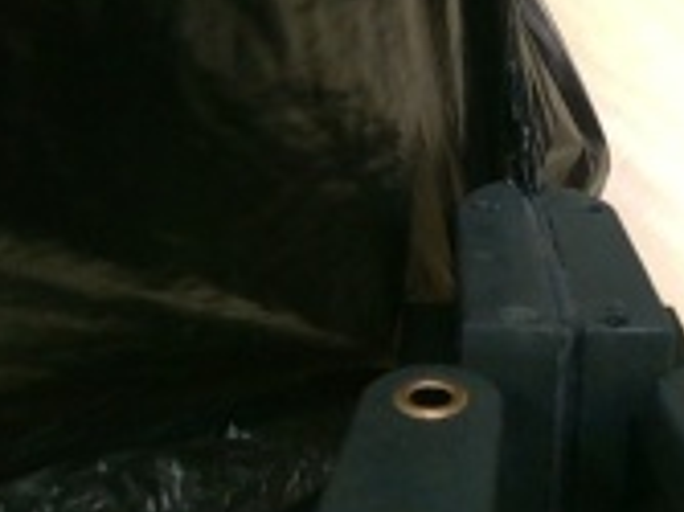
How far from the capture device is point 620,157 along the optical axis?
286mm

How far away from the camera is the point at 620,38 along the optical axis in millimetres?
305

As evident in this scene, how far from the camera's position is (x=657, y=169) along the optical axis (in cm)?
28.1

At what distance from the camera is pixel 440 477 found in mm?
64

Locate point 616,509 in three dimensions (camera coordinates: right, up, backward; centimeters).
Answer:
(2.6, -2.4, -8.4)

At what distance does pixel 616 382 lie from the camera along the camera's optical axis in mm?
81

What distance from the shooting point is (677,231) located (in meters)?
0.271

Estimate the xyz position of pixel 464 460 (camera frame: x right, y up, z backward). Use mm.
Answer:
(9, -15, -66)

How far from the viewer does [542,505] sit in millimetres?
85

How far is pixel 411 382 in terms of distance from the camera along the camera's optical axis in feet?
0.248

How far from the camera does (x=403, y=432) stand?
0.070 m

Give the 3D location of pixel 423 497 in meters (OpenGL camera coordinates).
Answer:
(0.006, -0.017, -0.062)
